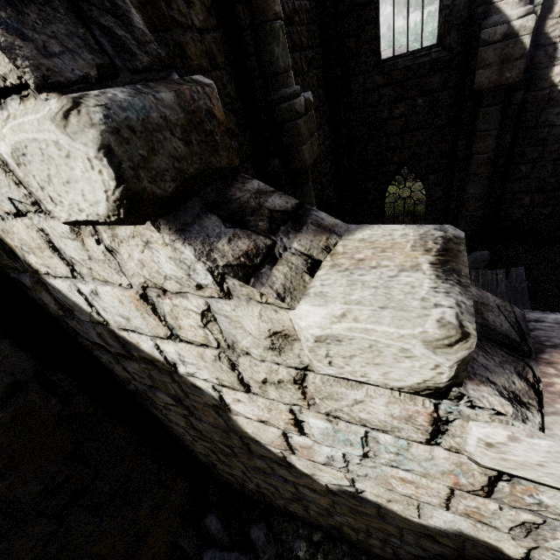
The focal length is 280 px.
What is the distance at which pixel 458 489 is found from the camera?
1.71 metres

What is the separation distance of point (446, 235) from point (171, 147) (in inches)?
52.7

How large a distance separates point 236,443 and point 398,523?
5.58 feet

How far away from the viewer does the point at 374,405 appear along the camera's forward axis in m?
1.45

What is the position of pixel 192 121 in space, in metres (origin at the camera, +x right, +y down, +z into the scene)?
(-0.41, -0.74, 1.31)

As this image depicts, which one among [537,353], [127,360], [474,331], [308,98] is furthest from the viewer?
[308,98]

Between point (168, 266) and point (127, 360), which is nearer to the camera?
point (168, 266)

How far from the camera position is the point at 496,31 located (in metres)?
6.51

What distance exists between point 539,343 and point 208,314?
5.56 ft

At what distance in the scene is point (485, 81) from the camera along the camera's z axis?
7133 millimetres

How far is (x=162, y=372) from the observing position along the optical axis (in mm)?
2389

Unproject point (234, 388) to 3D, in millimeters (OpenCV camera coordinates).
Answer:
(-323, 774, 2006)

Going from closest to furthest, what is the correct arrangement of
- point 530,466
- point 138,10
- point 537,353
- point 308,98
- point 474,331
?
1. point 474,331
2. point 530,466
3. point 537,353
4. point 138,10
5. point 308,98

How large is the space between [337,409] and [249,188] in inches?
54.2

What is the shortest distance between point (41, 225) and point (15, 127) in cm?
65

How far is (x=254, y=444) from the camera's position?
2.75 metres

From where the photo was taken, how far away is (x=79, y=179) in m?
1.12

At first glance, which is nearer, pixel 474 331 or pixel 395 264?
pixel 474 331

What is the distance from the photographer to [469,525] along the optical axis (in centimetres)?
201

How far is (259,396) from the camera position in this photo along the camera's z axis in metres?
1.94

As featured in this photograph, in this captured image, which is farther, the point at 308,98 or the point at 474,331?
the point at 308,98

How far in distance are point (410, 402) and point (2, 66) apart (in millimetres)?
2050

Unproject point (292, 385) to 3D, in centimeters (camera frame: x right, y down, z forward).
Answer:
(7, 62, 165)
